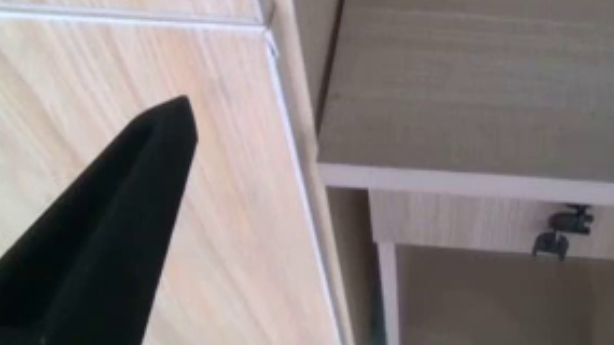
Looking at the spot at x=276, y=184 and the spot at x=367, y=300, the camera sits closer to the spot at x=276, y=184.
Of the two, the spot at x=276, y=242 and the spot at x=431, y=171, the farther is the spot at x=276, y=242.
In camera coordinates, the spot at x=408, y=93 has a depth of 464 millimeters.
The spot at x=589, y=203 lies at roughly 431 millimeters from the camera.
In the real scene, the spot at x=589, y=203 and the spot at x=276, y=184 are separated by 209 millimeters, point to point.
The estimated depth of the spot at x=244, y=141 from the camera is 458 millimeters.
